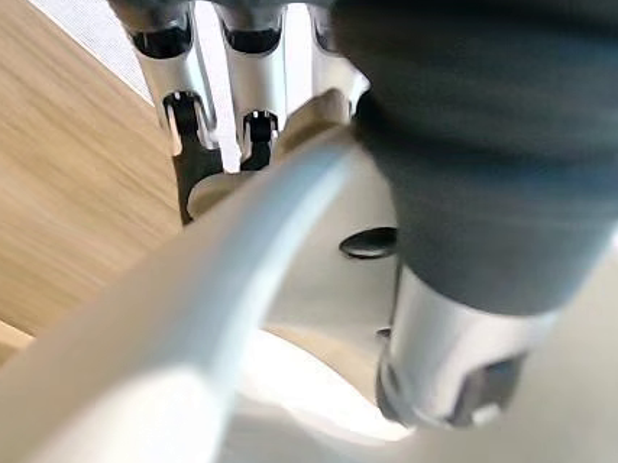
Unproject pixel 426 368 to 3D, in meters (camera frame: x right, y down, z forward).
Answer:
(0.018, 0.022, 0.071)

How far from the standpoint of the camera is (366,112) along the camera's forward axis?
0.055m

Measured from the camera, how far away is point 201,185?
10.3 centimetres

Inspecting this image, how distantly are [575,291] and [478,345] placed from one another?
1.5 cm

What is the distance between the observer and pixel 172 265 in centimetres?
5.9

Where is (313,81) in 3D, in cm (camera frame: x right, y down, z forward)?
(0.1, -5.0, 14.2)

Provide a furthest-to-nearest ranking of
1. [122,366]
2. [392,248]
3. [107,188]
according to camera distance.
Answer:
[107,188] > [392,248] > [122,366]

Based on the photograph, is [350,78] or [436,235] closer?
[436,235]

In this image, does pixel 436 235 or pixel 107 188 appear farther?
pixel 107 188

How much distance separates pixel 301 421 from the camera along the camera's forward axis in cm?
14.1

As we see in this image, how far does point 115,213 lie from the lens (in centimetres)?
10.9

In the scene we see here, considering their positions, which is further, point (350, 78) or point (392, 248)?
point (350, 78)

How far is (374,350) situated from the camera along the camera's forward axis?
105mm

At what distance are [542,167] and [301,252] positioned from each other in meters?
0.042

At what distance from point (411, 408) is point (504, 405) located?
15mm

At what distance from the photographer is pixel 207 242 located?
0.189 feet

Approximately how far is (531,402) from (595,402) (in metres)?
0.014

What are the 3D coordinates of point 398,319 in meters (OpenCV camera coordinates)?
(0.014, 0.014, 0.071)

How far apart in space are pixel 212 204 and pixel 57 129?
0.038 m

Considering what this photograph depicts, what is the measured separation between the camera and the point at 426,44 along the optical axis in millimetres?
43

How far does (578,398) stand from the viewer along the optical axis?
0.113m

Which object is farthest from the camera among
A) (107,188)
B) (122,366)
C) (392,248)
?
(107,188)

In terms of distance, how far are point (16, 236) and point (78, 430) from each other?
85 mm
